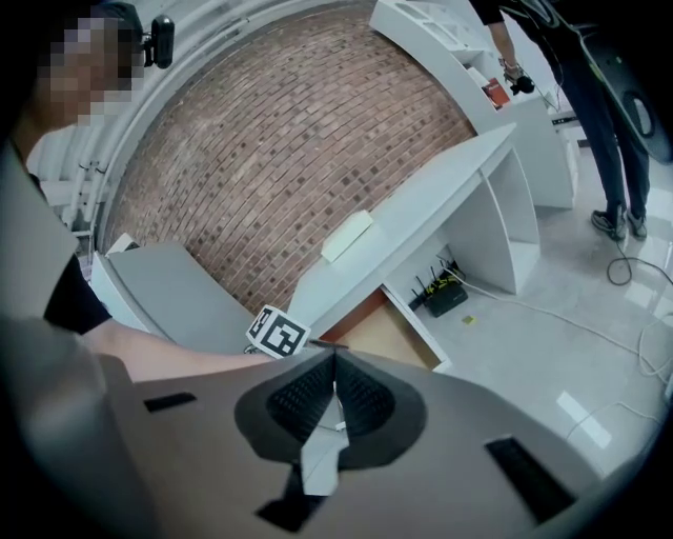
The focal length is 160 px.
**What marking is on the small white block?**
A black-and-white square code

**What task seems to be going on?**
Using a gripper near an open drawer

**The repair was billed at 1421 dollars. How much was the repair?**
1421 dollars

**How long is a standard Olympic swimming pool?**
An Olympic swimming pool is 50 metres long.

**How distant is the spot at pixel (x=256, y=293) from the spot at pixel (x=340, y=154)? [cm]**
99.2 cm.

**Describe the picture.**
A wide-angle view from a gripper shows a room with a brick-patterned wall, white furniture, an open drawer, a black router on the floor and two people.

